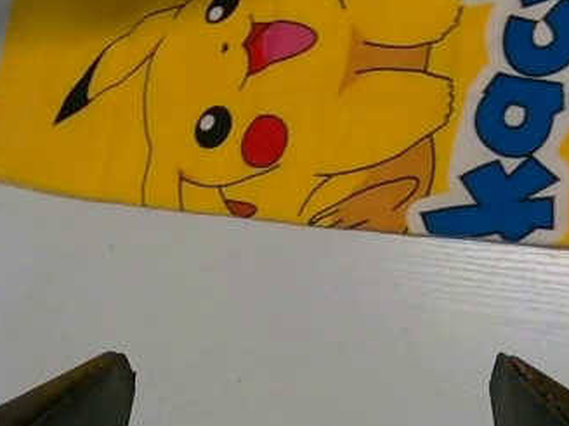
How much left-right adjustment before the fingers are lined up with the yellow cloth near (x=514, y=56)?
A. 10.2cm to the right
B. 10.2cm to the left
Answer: A. 10.2cm to the right
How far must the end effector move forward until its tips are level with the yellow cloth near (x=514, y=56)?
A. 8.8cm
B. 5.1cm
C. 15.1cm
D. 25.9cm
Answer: D. 25.9cm
